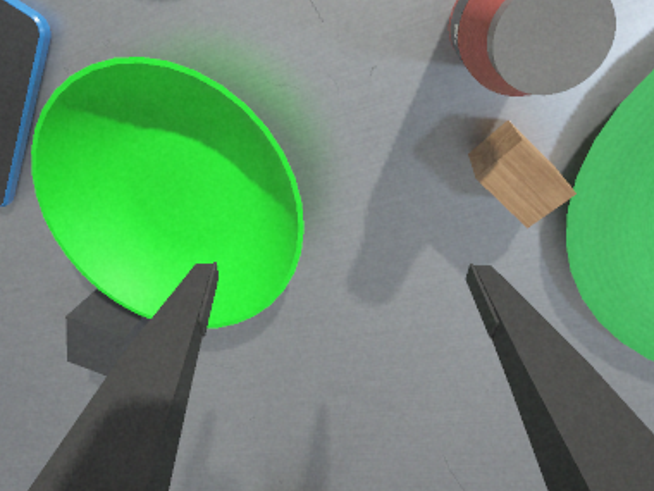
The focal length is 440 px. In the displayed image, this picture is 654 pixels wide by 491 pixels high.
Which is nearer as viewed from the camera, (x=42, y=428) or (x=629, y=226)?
(x=629, y=226)

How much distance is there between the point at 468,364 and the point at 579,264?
0.337 feet

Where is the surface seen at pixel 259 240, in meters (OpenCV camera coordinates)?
(-0.044, -0.004, 0.282)

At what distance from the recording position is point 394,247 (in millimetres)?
277

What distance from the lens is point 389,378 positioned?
0.329m

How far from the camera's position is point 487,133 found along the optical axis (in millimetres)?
234

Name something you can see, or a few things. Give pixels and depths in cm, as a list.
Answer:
- bowl (166, 186): 28.1 cm
- cube (100, 331): 30.0 cm
- block (518, 174): 20.5 cm
- bottle (532, 28): 11.9 cm

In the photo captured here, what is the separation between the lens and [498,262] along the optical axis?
0.269 meters

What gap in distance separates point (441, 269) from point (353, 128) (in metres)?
0.103

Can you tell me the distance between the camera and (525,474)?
34.9 cm

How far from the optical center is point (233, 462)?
1.361ft

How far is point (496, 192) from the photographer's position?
21.0 centimetres

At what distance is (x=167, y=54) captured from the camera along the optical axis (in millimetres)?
243

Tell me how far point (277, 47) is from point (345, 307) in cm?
17.0

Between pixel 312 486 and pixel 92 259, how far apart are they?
27.4cm

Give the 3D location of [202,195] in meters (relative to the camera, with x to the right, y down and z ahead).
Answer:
(-0.080, -0.032, 0.280)
